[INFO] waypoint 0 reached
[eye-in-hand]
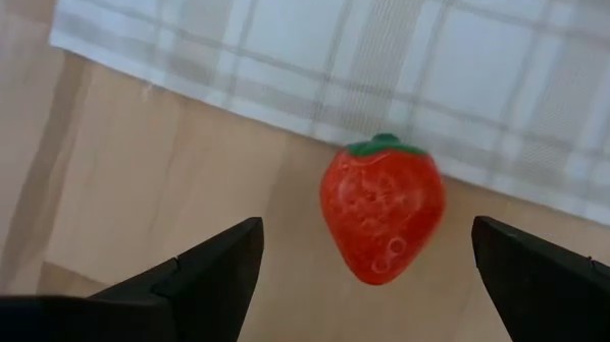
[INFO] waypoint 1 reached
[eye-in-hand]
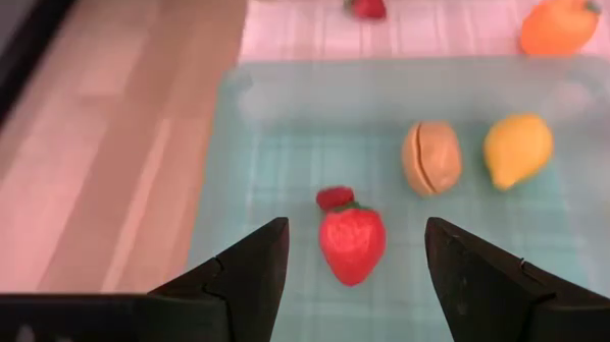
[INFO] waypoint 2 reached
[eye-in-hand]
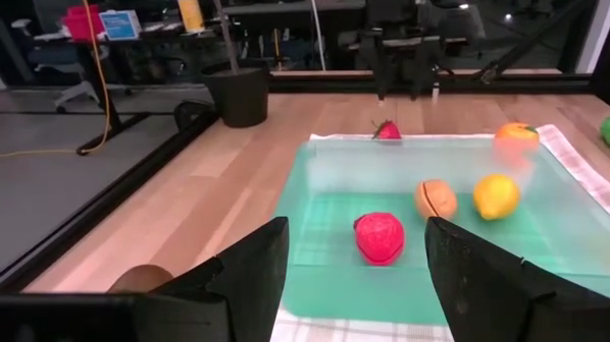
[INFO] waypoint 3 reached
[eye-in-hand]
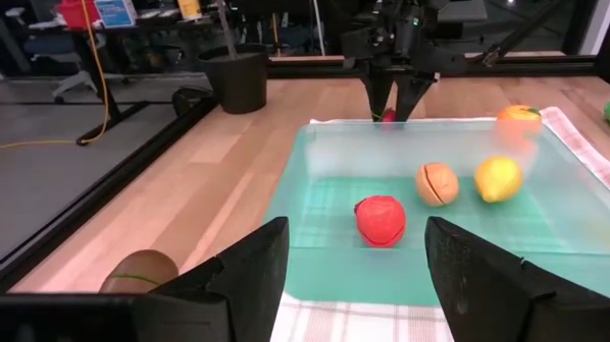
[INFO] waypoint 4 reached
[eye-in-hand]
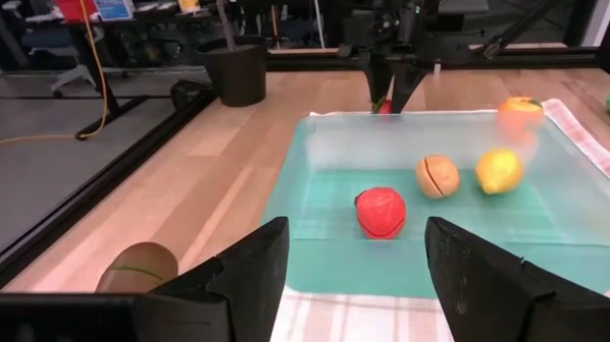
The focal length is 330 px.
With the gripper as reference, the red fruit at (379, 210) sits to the right.
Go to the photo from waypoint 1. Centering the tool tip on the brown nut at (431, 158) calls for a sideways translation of 6 cm right.
